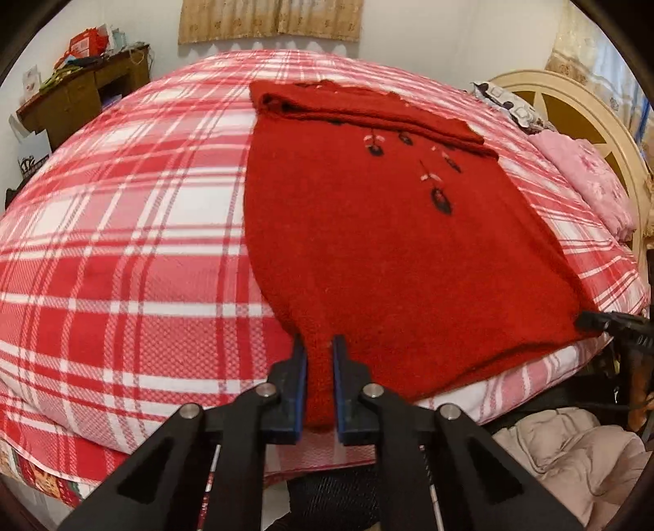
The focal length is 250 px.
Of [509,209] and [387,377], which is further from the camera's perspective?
[509,209]

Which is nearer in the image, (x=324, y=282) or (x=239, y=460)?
(x=239, y=460)

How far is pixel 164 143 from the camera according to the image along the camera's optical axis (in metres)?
0.191

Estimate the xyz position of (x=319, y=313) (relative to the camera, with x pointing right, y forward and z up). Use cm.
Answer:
(0.0, 11.9, -1.7)

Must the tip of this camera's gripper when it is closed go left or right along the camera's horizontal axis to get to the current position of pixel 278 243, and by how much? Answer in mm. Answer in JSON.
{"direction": "left", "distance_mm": 23}

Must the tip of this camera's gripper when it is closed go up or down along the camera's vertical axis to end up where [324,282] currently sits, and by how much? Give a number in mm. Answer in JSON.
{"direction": "up", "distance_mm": 33}

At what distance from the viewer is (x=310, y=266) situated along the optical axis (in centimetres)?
13.4

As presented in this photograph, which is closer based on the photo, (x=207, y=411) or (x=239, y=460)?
(x=239, y=460)

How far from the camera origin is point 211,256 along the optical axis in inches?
5.20

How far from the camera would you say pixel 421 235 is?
16.0 cm

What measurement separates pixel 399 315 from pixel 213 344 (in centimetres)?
9.5

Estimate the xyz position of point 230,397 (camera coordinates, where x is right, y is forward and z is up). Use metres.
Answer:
(-0.040, 0.099, -0.054)

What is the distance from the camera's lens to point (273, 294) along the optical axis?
12.5 cm

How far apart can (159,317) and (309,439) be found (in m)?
0.096

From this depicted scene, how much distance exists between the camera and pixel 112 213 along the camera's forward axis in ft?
0.434

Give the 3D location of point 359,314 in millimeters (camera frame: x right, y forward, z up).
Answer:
(20, 124, -18)

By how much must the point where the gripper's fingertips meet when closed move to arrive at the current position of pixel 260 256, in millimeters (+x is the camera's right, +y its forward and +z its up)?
(-32, 5, 47)

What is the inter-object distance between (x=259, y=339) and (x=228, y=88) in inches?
17.45

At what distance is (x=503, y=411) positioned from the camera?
0.121 metres

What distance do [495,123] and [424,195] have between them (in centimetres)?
77.7

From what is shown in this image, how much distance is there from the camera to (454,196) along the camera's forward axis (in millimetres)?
194

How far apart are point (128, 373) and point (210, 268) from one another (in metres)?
0.073

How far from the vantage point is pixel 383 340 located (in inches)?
4.70

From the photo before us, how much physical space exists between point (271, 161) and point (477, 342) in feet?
0.643

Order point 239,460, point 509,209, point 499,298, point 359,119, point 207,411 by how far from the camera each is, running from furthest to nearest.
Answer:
point 359,119, point 509,209, point 499,298, point 207,411, point 239,460

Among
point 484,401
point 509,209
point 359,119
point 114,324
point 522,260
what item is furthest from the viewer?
point 359,119

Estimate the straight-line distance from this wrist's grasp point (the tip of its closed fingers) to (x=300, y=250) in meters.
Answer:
0.052
